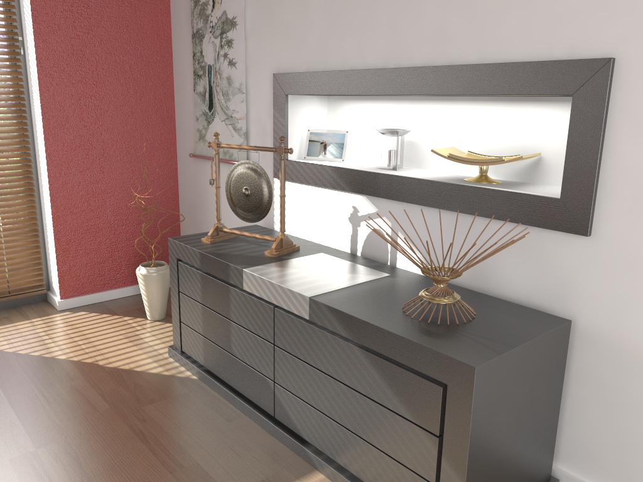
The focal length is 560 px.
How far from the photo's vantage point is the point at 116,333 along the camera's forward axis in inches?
119

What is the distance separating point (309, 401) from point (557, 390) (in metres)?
0.80

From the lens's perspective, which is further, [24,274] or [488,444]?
[24,274]

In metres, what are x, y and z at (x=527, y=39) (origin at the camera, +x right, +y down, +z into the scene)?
(0.64, -0.63, 1.74)

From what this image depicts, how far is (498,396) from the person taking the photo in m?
1.48

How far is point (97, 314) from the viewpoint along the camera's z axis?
10.8 feet

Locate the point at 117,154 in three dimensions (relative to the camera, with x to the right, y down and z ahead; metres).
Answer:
(-1.25, -0.53, 3.39)

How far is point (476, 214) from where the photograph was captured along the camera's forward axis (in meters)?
1.86

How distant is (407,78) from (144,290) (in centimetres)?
191

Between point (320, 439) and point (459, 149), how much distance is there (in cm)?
125

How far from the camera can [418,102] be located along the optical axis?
240 centimetres

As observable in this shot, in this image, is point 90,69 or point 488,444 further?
point 90,69

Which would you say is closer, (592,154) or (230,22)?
(592,154)

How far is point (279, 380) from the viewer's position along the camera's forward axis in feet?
6.77

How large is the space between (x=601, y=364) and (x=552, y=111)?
2.87 ft

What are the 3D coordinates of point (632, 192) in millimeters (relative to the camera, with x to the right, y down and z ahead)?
(875, -135, 1566)

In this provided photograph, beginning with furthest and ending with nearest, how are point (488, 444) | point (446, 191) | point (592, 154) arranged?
1. point (446, 191)
2. point (592, 154)
3. point (488, 444)

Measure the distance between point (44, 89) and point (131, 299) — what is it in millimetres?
1335

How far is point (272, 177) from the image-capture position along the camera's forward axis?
9.43 ft

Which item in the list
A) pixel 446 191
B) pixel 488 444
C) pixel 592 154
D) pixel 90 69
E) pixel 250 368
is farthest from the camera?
pixel 90 69

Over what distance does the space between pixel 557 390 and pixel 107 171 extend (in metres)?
2.76

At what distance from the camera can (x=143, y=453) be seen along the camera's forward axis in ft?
6.57

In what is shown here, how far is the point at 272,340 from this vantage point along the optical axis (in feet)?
6.77
